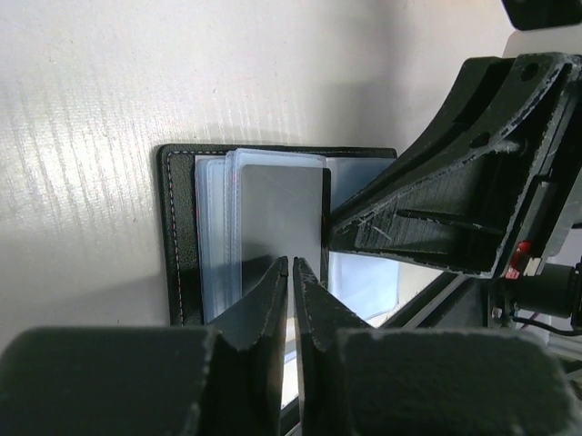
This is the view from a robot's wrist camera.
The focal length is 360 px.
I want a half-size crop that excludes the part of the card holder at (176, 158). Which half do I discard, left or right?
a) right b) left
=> b) left
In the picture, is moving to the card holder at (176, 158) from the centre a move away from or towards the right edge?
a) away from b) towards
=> a) away from
